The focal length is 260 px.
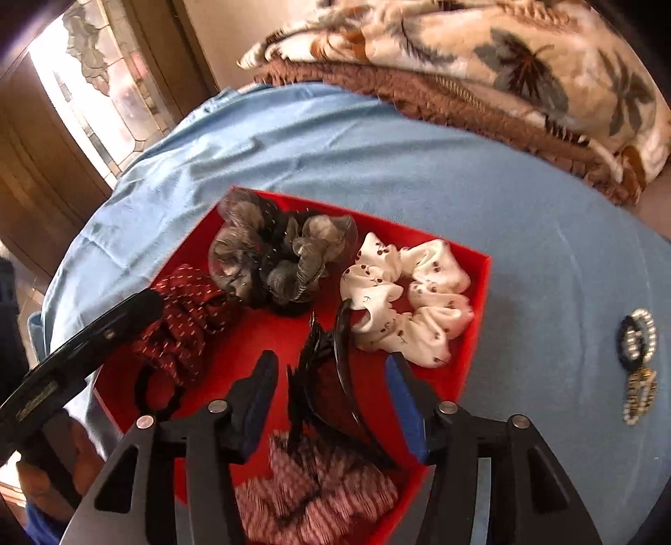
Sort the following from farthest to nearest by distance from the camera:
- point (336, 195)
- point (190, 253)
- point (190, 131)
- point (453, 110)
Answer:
1. point (190, 131)
2. point (453, 110)
3. point (336, 195)
4. point (190, 253)

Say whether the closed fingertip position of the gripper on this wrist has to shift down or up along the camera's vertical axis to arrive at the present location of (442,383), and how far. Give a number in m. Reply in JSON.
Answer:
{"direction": "down", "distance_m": 0.022}

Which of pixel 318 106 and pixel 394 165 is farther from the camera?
pixel 318 106

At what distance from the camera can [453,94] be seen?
27.0 centimetres

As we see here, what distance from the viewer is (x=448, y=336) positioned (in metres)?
0.14

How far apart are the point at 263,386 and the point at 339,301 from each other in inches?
4.13

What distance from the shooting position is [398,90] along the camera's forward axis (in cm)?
31.6

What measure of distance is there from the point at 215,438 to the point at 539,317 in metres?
0.22

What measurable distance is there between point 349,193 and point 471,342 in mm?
183

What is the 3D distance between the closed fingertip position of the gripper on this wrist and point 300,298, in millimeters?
45

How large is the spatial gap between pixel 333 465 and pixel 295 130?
39.8 centimetres

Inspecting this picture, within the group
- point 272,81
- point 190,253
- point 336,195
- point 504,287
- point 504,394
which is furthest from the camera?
point 272,81

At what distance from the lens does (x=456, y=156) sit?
263mm

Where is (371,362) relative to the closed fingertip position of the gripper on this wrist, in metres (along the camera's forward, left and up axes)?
(0.030, -0.025, -0.011)

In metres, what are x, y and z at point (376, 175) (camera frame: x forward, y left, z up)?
(0.256, -0.049, 0.123)

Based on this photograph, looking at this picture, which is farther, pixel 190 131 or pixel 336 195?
pixel 190 131

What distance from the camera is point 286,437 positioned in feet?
0.42

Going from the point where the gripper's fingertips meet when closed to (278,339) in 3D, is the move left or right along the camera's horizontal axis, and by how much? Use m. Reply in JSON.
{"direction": "left", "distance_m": 0.039}

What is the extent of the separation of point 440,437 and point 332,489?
2.89 inches

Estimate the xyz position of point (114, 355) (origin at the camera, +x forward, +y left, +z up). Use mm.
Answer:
(153, 182, -55)

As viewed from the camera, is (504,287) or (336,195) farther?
(336,195)

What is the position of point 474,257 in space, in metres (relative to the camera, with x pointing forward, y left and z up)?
(0.155, -0.097, 0.021)

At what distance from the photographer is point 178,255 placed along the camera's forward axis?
0.638ft

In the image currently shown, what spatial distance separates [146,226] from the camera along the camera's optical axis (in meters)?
0.29

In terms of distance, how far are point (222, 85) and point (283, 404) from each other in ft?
3.87

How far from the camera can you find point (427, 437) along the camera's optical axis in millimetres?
67

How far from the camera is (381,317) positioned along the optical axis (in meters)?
0.14
